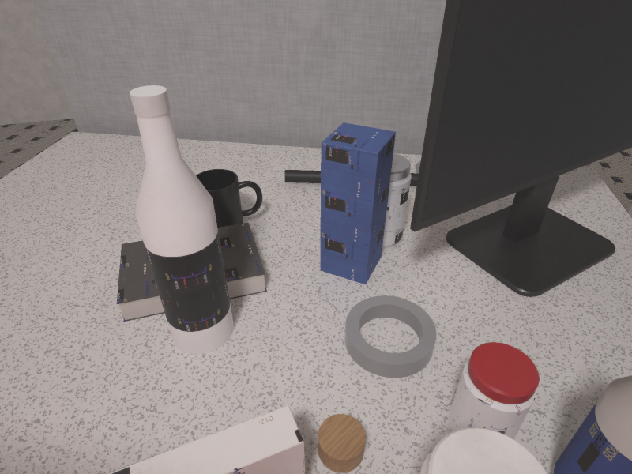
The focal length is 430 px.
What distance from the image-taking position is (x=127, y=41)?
93.3cm

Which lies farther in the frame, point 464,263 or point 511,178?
point 464,263

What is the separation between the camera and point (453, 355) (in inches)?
20.21

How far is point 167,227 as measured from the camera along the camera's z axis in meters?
0.404

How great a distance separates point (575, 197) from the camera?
80.4 cm

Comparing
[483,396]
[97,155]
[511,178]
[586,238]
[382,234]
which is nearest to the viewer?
[483,396]

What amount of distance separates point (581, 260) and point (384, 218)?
1.004 feet

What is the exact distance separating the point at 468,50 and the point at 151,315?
0.480m

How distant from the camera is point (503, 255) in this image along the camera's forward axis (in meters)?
0.649

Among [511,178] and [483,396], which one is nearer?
[483,396]

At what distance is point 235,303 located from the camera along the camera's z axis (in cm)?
58.2

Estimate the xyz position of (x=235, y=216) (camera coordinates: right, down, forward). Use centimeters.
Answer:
(-12.9, -3.2, 68.5)

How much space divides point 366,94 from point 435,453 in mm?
782

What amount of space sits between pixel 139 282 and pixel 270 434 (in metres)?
0.313

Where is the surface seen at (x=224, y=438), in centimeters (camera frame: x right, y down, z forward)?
(-7.3, 16.0, 34.3)

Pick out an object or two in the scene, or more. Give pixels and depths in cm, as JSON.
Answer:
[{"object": "jar", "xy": [494, 389], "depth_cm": 36.4}, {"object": "bottle", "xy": [180, 232], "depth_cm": 41.1}, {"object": "box", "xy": [354, 199], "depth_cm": 53.9}]

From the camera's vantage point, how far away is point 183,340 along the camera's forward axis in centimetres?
50.4

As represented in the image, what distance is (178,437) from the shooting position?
43.3 centimetres
